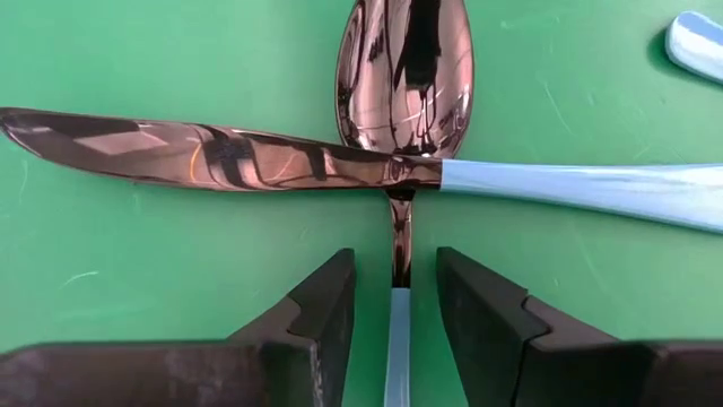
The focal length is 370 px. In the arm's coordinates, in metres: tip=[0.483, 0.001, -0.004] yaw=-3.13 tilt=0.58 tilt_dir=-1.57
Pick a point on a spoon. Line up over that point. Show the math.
Spoon: at (406, 79)
Spot straight below the gripper: (398, 270)
Gap right in the image ≈ 0.002 m
Gap up in the image ≈ 0.048 m
Image right, in the arm's axes = (cos(yaw), sin(yaw)) = (cos(-3.13), sin(-3.13)) = (-1.000, -0.012)
Image up, in the arm's axes = (-sin(yaw), cos(yaw)) = (0.012, -1.000)
Move = gap right × image right + gap up × image up = 0.002 × (-1.000, -0.012) + 0.048 × (0.012, -1.000) = (-0.001, -0.048) m
Target = tip + move = (0.483, 0.001) + (-0.001, -0.048) = (0.482, -0.047) m
Distance to move = √((-0.001)² + (-0.048)²) = 0.048 m
Already lined up (within 0.02 m)? 0.048 ≥ 0.02, so no
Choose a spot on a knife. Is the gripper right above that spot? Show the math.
Knife: at (227, 153)
Spot straight below the gripper: (398, 270)
Gap right in the image ≈ -0.046 m
Gap up in the image ≈ 0.029 m
Image right, in the arm's axes = (cos(yaw), sin(yaw)) = (cos(-3.13), sin(-3.13)) = (-1.000, -0.012)
Image up, in the arm's axes = (-sin(yaw), cos(yaw)) = (0.012, -1.000)
Move = gap right × image right + gap up × image up = -0.046 × (-1.000, -0.012) + 0.029 × (0.012, -1.000) = (0.046, -0.028) m
Target = tip + move = (0.483, 0.001) + (0.046, -0.028) = (0.529, -0.027) m
Distance to move = √(0.046² + (-0.028)²) = 0.054 m
Lined up (within 0.02 m)? 0.054 ≥ 0.02, so no
